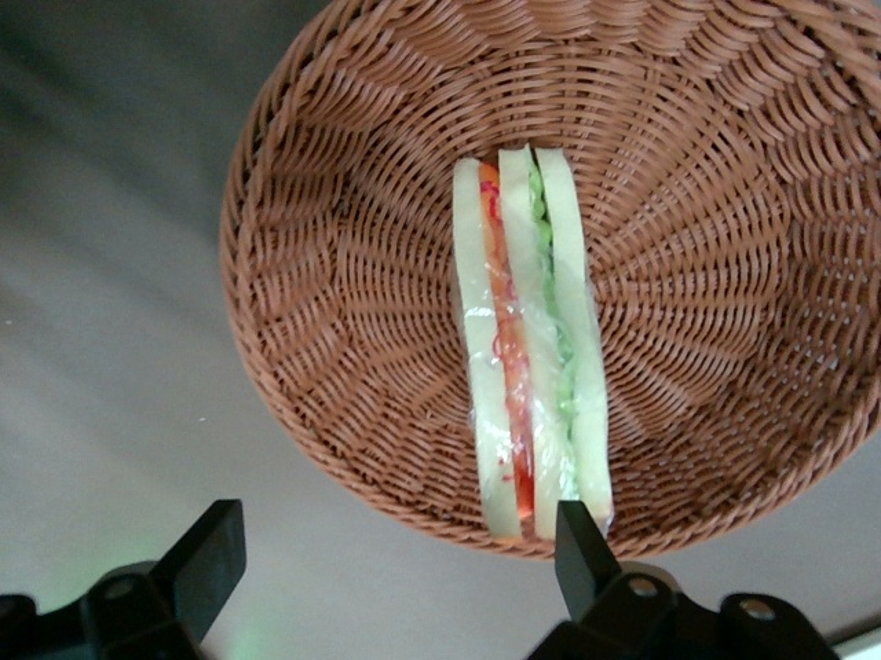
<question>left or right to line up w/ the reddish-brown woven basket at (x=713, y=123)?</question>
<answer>right</answer>
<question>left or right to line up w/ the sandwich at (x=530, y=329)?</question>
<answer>right</answer>
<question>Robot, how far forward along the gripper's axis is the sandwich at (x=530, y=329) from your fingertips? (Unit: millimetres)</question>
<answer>44 mm</answer>
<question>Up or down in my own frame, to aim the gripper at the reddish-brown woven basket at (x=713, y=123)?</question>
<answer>up</answer>
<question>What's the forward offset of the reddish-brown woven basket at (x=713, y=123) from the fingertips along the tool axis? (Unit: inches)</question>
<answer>2.9 in</answer>
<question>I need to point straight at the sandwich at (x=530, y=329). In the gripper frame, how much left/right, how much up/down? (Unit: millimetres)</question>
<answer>right 45 mm / up 49 mm</answer>
